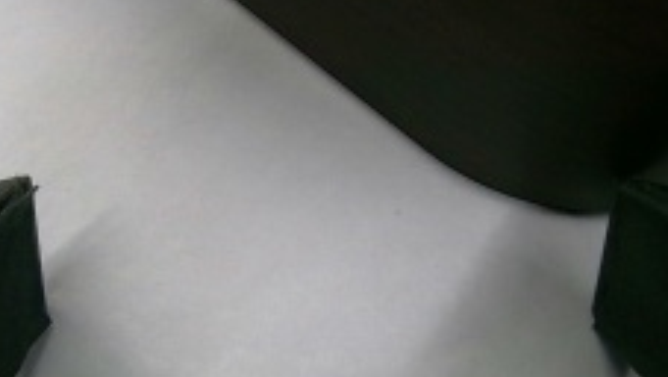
The spot at pixel <366, 263> is how far from the camera in mm? Roughly is fine. Answer in a sentence. The spot at pixel <366, 263> is at a depth of 104 millimeters.
I need to know which of the spot at pixel <272, 316> and the spot at pixel <101, 10> is farther from the camera. Answer in a sentence. Between the spot at pixel <272, 316> and the spot at pixel <101, 10>, the more distant from the lens is the spot at pixel <101, 10>.
Judge whether the spot at pixel <360, 331> lies more than 41 millimeters away from the camera. Yes or no? yes
Is the spot at pixel <434, 293> less than 55 millimeters away from where the picture was taken? Yes or no? no
Depth to the spot at pixel <539, 228>, please. Measure in mm. Roughly is fine. Answer in a sentence. The camera depth at the spot at pixel <539, 228> is 109 millimeters.
